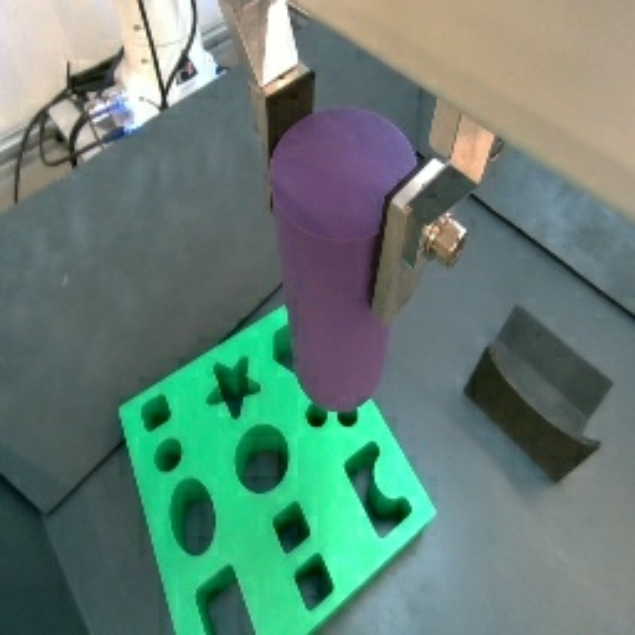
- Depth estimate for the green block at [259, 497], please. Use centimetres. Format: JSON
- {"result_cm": 35.7}
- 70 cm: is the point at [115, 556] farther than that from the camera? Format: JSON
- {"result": false}
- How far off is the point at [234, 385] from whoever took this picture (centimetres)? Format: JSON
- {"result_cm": 43.9}
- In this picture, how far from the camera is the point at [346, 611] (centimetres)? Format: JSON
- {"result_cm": 36.0}
